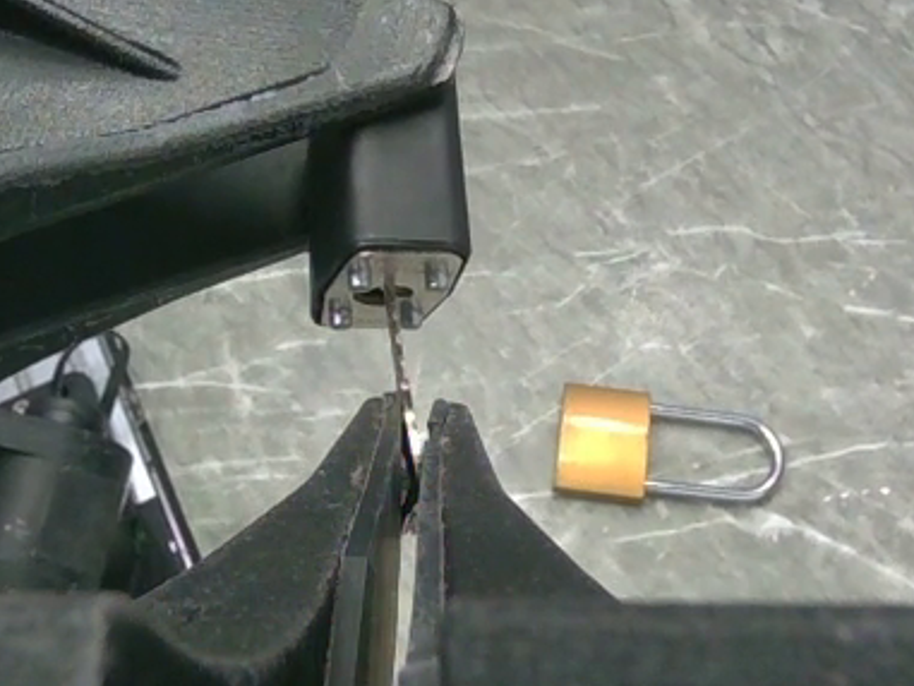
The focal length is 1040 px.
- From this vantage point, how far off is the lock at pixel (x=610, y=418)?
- roughly 20.7 inches
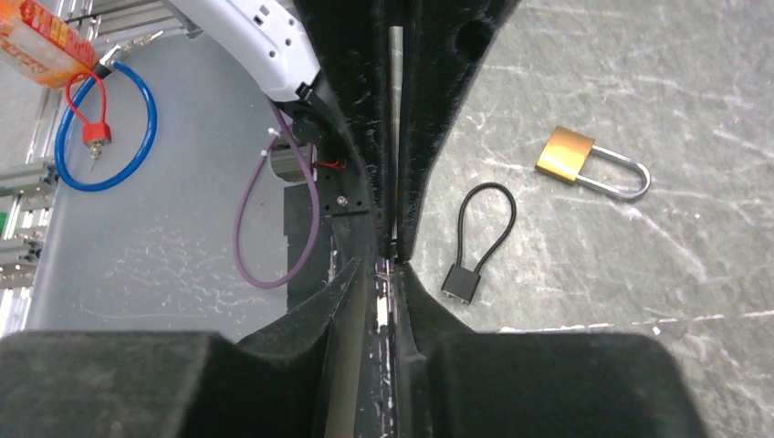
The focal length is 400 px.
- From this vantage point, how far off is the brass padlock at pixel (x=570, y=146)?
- roughly 17.2 inches
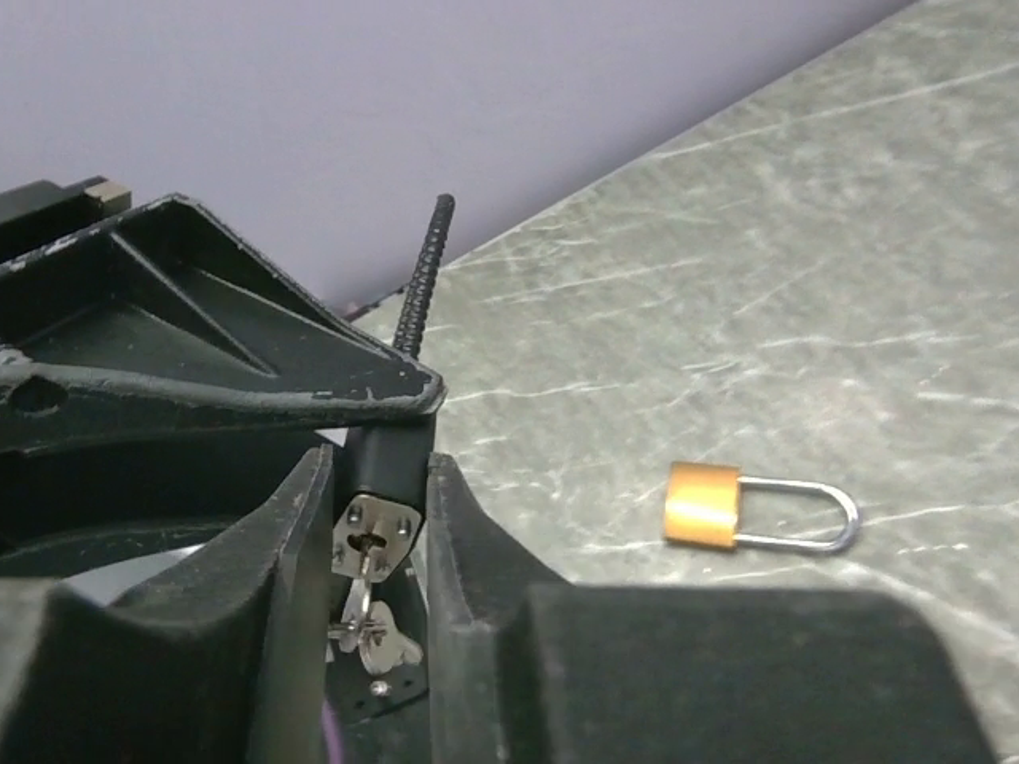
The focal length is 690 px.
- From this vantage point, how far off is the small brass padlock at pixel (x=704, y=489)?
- roughly 18.4 inches
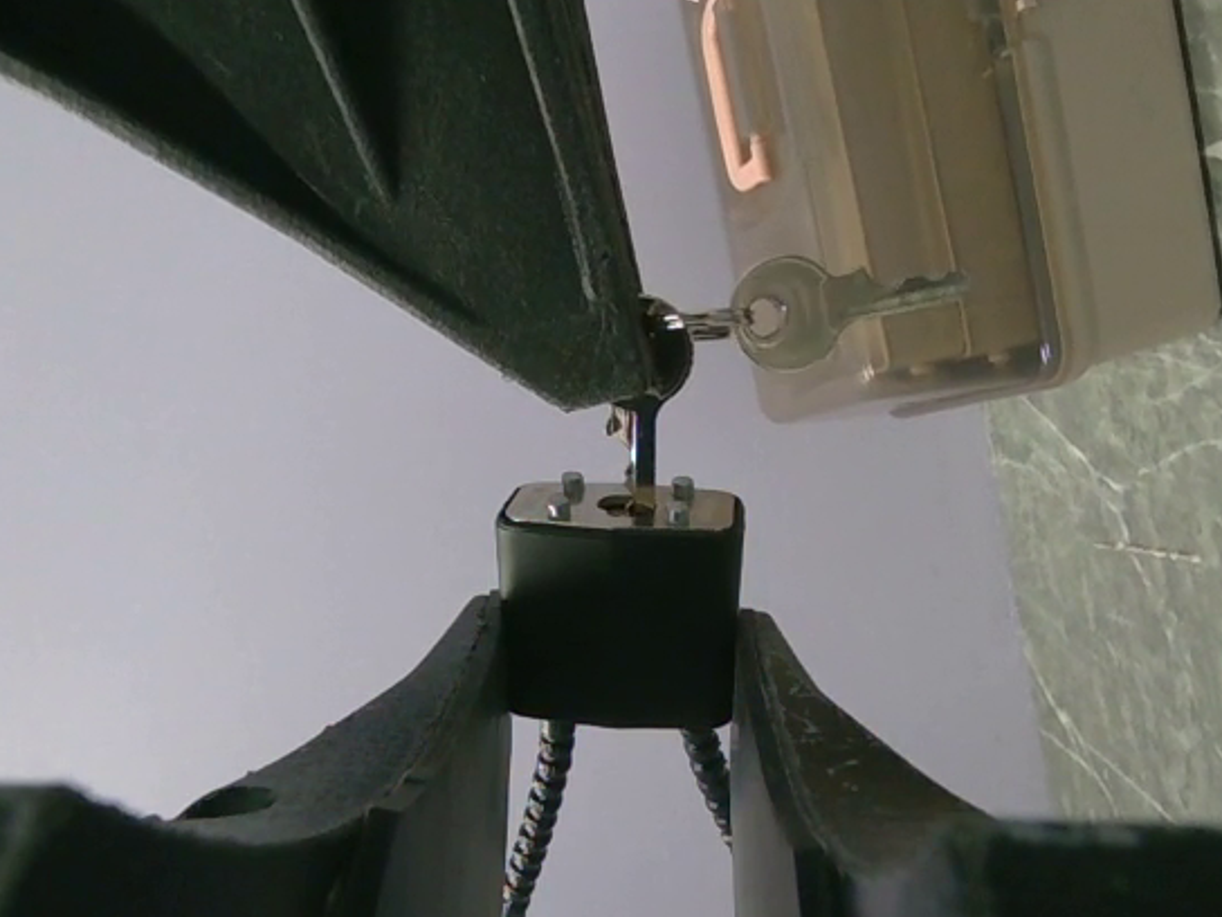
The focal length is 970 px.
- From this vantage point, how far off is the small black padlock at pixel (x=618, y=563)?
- roughly 5.1 inches
